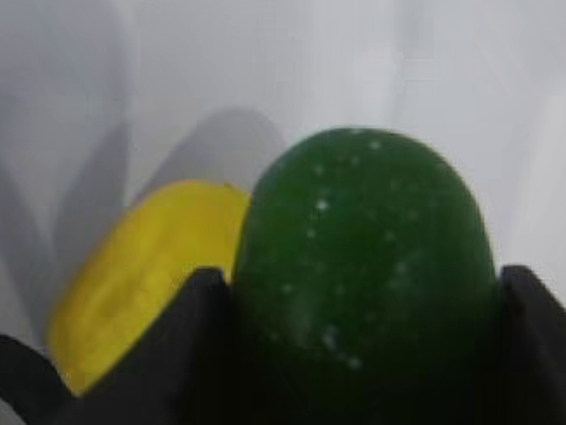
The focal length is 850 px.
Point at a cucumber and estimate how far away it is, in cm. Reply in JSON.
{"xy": [365, 281], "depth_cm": 9.7}
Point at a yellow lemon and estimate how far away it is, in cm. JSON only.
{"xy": [179, 231], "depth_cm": 22.5}
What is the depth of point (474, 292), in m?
0.103
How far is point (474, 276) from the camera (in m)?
0.104
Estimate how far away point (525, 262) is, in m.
0.231
